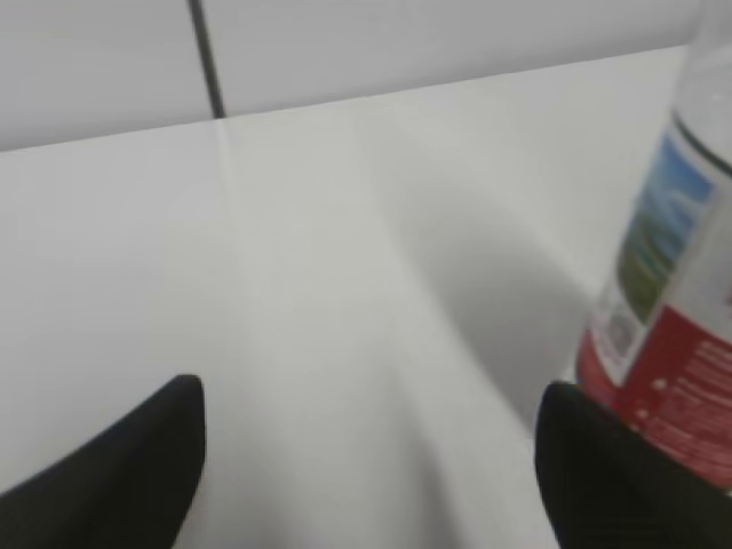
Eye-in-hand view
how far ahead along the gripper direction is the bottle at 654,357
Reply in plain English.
Counting only the direction the gripper points, the bottle at 654,357 is ahead of the jaw tips by 1.2 centimetres.

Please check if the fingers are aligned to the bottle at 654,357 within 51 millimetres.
No

